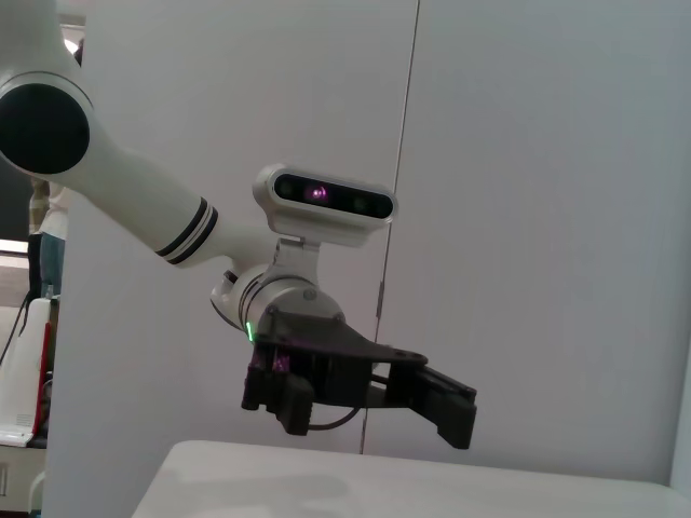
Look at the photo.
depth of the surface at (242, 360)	77.3 cm
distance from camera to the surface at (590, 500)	71.2 cm
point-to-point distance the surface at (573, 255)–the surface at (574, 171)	9.9 cm
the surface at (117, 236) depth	76.3 cm
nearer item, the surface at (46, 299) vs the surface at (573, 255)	The surface at (573, 255)
